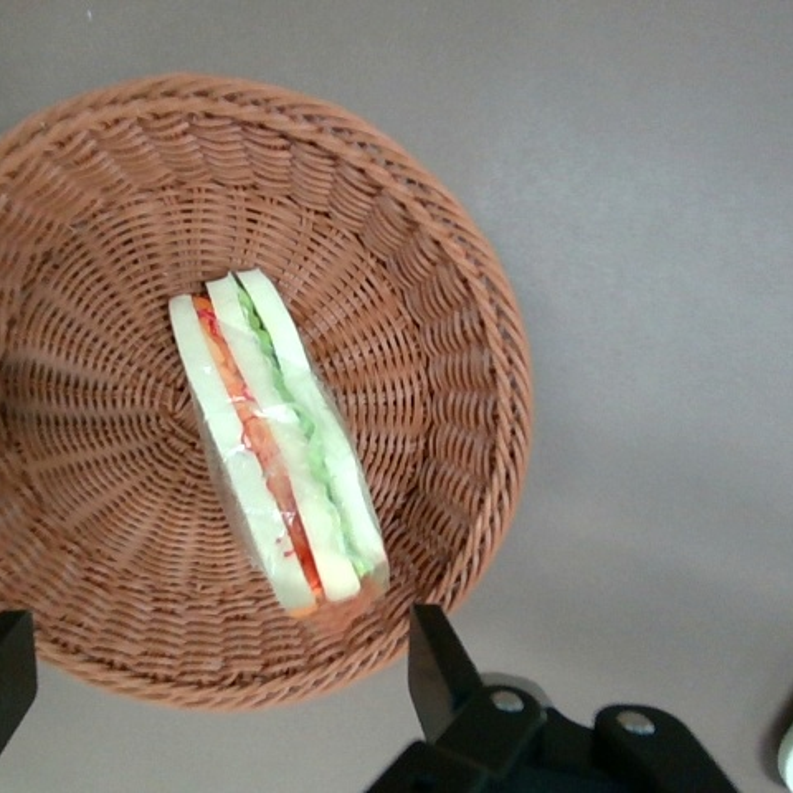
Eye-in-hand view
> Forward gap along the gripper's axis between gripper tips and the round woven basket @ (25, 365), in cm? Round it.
17 cm
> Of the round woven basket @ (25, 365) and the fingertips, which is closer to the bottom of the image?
The fingertips
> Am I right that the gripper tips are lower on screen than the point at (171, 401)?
Yes
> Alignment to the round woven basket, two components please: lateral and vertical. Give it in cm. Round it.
Left 13 cm, then up 4 cm
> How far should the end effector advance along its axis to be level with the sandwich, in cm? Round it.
9 cm
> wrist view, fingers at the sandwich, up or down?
Up
